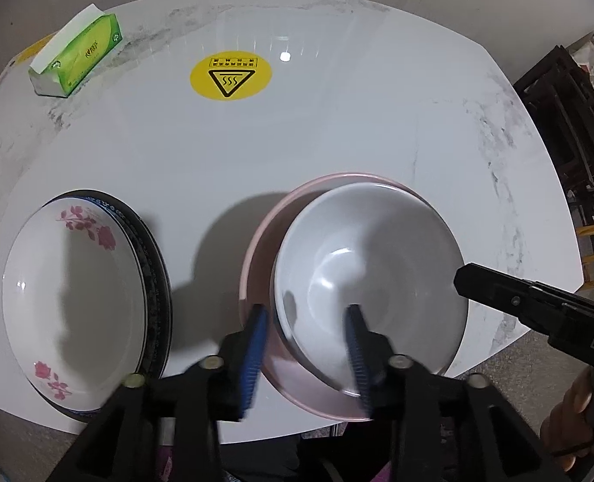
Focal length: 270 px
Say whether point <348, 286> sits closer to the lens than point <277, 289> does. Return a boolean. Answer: False
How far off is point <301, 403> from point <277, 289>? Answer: I'd say 2.6 in.
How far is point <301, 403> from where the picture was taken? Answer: Roughly 4.8 in.
